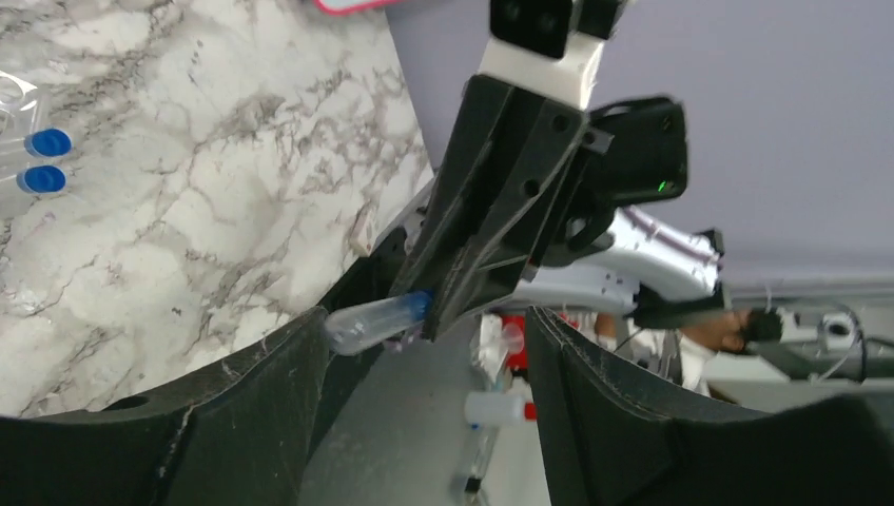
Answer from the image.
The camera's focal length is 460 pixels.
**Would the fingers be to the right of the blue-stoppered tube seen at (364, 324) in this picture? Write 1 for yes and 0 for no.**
1

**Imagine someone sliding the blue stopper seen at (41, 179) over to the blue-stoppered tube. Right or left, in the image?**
right

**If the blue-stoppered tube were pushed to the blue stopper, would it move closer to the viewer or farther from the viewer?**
farther

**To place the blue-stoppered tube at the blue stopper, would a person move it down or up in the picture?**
up

